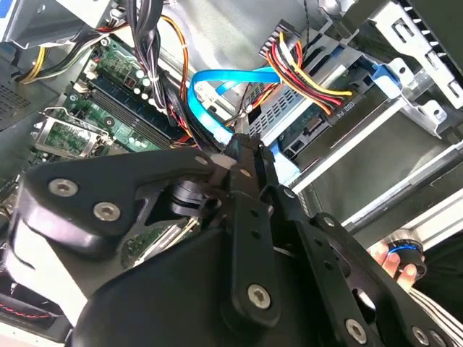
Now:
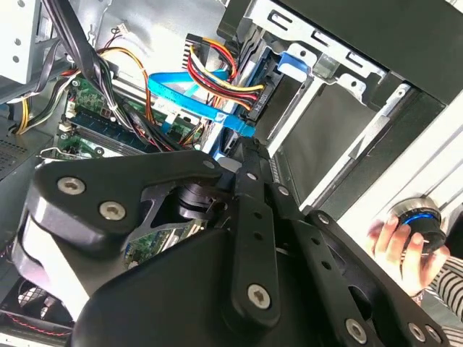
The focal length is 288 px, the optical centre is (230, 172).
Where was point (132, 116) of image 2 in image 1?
[168, 92]
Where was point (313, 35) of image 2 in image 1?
[427, 54]
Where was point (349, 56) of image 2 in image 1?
[450, 84]
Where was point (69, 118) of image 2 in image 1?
[90, 79]
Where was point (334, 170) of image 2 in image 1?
[390, 193]
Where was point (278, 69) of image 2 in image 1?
[374, 79]
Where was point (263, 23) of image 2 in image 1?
[385, 29]
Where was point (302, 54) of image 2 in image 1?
[401, 71]
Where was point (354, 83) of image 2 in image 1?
[436, 111]
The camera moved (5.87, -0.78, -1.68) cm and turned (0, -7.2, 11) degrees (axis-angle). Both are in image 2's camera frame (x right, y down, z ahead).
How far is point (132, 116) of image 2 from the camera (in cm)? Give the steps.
Same point in image 1: (168, 92)
Lens distortion: small
With the camera's turn undone = (168, 92) rotated by (0, 7.2, -11) degrees = (191, 103)
Parallax in x = 191 - 132 = 59 px
Pixels from centre = 191 - 230 = -39 px
Depth = (focal length · move right - pixels from centre · move ahead) / parallax = (288 · 5.87 - (-39) · (-1.68)) / 59 = (1690.56 - 65.52) / 59 = 1625.04 / 59 = 27.5 cm
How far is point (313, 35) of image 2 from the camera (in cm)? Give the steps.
Same point in image 1: (427, 54)
Lens distortion: small
With the camera's turn undone = (427, 54) rotated by (0, 7.2, -11) degrees = (455, 0)
Parallax in x = 455 - 313 = 142 px
Pixels from centre = 455 - 230 = 225 px
Depth = (focal length · move right - pixels from centre · move ahead) / parallax = (288 · 5.87 - 225 · (-1.68)) / 142 = (1690.56 - (-378)) / 142 = 2068.56 / 142 = 14.6 cm
